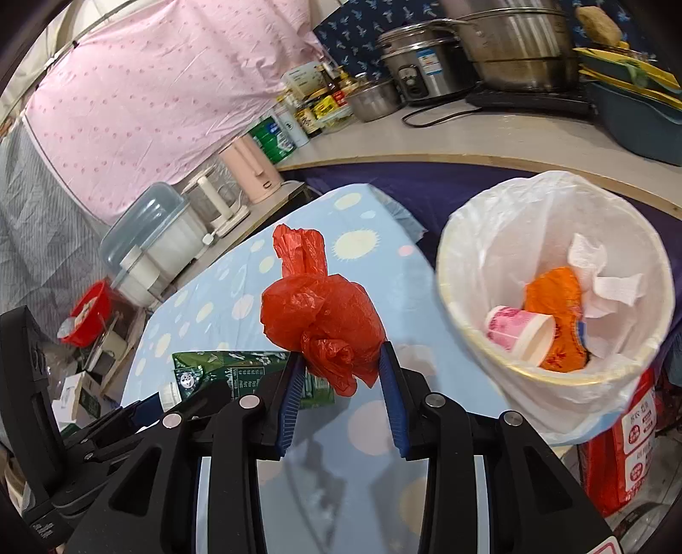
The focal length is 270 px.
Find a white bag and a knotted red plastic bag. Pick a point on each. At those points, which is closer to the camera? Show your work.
White bag: pixel (512, 222), depth ~ 25.9 cm
Knotted red plastic bag: pixel (320, 315), depth ~ 10.6 cm
Compare the depths: 10.6 < 25.9
Answer: knotted red plastic bag
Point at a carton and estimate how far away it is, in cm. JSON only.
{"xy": [239, 369], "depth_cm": 15.1}
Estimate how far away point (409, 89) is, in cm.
57.3
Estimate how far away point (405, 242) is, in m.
0.322
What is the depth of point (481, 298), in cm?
28.8
